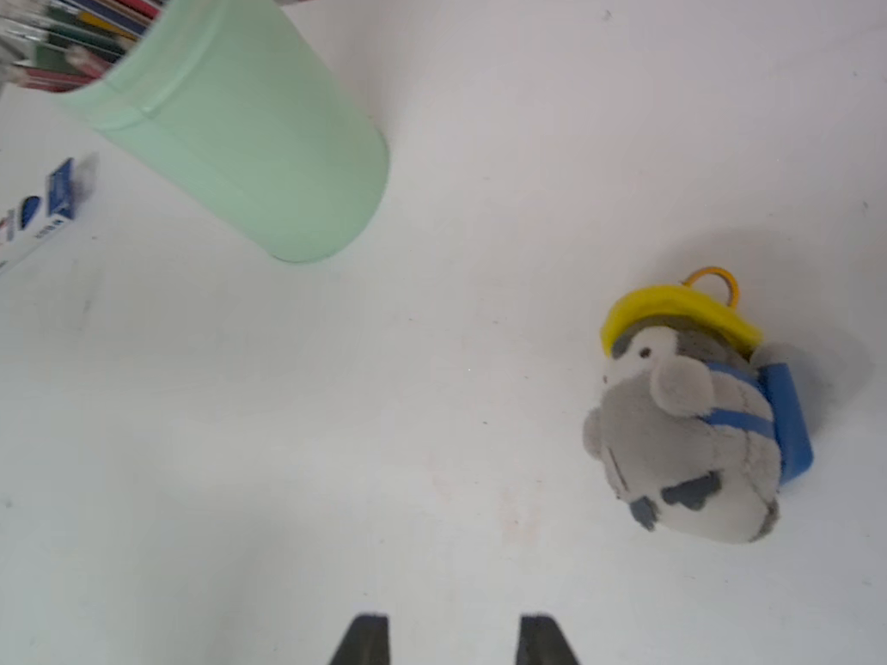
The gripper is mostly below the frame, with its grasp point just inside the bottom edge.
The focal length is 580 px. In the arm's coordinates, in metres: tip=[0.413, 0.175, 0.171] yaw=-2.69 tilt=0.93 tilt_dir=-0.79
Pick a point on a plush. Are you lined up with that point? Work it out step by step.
Plush: at (696, 433)
Where the gripper would land if it went straight down: (608, 609)
Error right in the picture: about 0.042 m
Error up in the picture: about 0.051 m
Picture right, in the arm's axes = (cos(yaw), sin(yaw)) = (cos(-2.69), sin(-2.69)) = (-0.900, -0.436)
Picture up, in the arm's axes = (-sin(yaw), cos(yaw)) = (0.436, -0.900)
Move = error right * picture right + error up * picture up = 0.042 * (-0.900, -0.436) + 0.051 * (0.436, -0.900) = (-0.016, -0.064) m
Target = tip + move = (0.413, 0.175) + (-0.016, -0.064) = (0.397, 0.111) m
Length of the move = sqrt((-0.016)^2 + (-0.064)^2) = 0.066 m
Lined up (within 0.02 m)? 0.066 >= 0.02, so no
